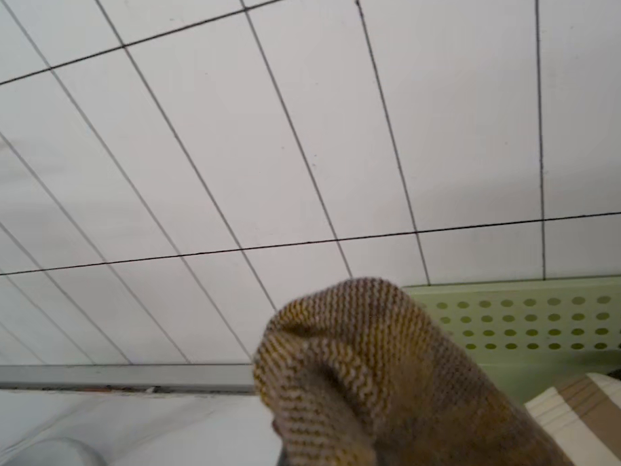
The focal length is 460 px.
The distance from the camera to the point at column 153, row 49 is 0.257 meters.
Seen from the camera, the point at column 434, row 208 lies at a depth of 0.292 meters.
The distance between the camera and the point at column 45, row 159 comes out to 0.341 meters.
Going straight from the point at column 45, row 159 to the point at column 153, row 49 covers 0.143 meters.
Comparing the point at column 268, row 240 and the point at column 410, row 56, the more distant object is the point at column 268, row 240.
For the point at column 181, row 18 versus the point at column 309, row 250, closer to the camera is the point at column 181, row 18.
